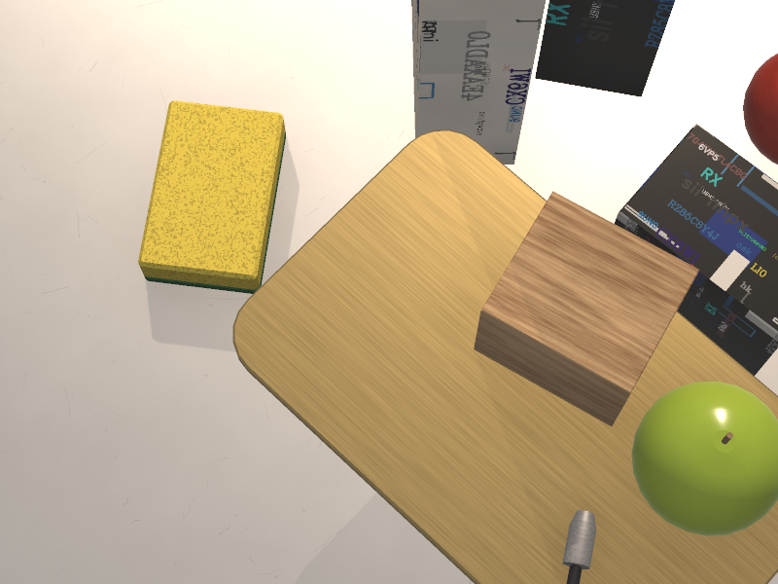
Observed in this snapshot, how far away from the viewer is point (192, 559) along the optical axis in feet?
2.42

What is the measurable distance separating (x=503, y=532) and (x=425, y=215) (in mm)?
155

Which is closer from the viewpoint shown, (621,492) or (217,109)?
(621,492)

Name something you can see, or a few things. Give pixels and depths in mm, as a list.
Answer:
- block (582, 308): 636 mm

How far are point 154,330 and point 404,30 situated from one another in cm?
21.9

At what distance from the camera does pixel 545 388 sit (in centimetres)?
68.3

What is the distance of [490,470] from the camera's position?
672 millimetres

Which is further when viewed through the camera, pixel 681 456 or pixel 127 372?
pixel 127 372

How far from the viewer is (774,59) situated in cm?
77.4

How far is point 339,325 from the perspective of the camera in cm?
69.4

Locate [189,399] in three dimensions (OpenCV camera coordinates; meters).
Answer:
(-0.102, 0.055, 0.764)

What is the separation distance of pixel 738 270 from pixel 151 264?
11.48 inches

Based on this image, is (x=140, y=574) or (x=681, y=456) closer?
(x=681, y=456)

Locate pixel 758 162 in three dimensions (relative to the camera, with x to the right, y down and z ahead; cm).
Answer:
(19.9, -7.0, 80.8)

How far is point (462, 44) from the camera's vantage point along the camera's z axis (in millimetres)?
679

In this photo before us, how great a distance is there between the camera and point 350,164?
0.81 m

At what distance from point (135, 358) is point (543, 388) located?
21.9 cm

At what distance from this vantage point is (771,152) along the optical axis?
0.78 m
